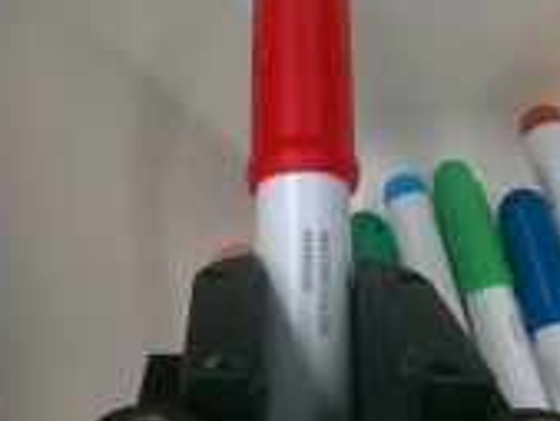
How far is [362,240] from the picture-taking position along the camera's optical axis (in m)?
0.233

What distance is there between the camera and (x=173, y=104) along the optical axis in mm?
201

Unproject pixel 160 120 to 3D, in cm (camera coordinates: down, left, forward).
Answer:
(-2.4, 3.3, 19.9)

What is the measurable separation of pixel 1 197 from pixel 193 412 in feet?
0.202

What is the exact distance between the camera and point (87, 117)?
16.4 cm

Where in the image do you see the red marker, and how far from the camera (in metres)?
[303, 180], 0.101 metres

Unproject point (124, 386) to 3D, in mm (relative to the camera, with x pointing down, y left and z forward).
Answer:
(36, 32, 142)

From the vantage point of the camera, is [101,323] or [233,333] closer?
[233,333]

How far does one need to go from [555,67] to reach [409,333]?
0.179 meters

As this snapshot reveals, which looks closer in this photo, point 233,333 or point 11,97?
point 233,333

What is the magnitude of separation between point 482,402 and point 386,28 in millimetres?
150

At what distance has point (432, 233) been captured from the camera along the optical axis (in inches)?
9.14

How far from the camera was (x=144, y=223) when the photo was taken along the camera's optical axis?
18.7 cm

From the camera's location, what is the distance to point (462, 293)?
22.4 centimetres

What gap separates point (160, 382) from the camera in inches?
3.38

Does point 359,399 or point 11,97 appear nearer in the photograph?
point 359,399

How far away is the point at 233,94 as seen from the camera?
0.693 feet

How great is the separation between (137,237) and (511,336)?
0.372 feet
